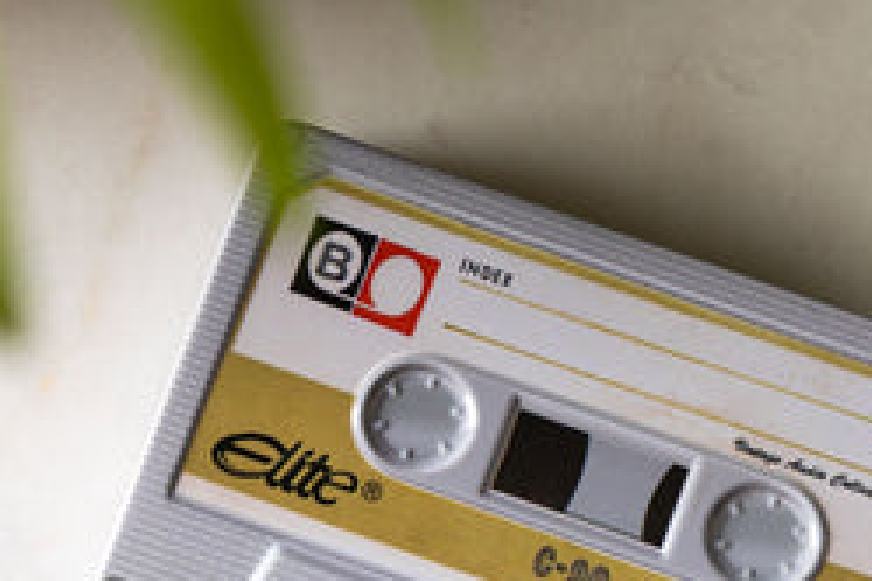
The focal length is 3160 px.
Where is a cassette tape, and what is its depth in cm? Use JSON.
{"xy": [583, 516], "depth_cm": 37.0}
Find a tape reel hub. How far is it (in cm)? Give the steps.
Position in the image: (768, 540)
Opposite edges: (709, 519), (821, 561)
Span in the image = √((821 - 709)² + (561 - 519)²) = 120 px
True span ≈ 1.4 cm
Depth = focal length · true span / span in the image = 3160 · 1.4 / 120 = 36.9 cm
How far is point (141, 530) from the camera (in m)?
0.37
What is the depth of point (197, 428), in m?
0.37
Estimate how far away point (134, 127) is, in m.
0.39
